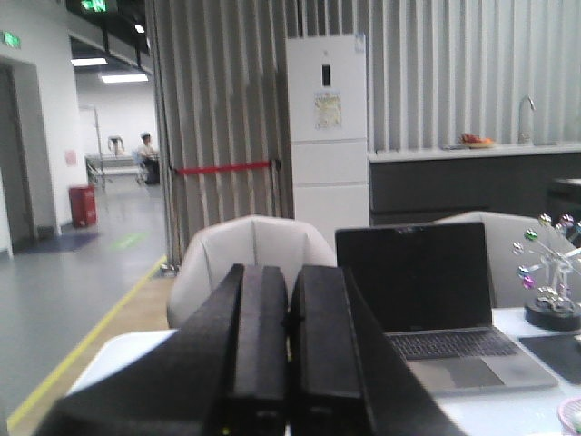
[request] Hey, which is nearer the camera, the spot at (335, 102) or the spot at (363, 360)?
(a) the spot at (335, 102) (b) the spot at (363, 360)
[reply] b
[request] Tell me if the spot at (550, 271) is farther away than the spot at (370, 413).
(a) Yes (b) No
[reply] a
[request] Need to know the nearer one: the spot at (152, 412) or the spot at (226, 332).
(a) the spot at (152, 412) (b) the spot at (226, 332)
[reply] a
[request] In this image, is the spot at (204, 354) over 4.3 centimeters away from the camera?
(a) No (b) Yes
[reply] b
[request] Work out how far the spot at (363, 360) is from the spot at (204, 354).
(a) 5.9 centimeters (b) 2.8 centimeters
[reply] b
[request] Any idea how far the spot at (152, 412) is from the spot at (370, 413)?
(a) 4.6 centimeters (b) 2.2 centimeters (c) 3.2 centimeters
[reply] c
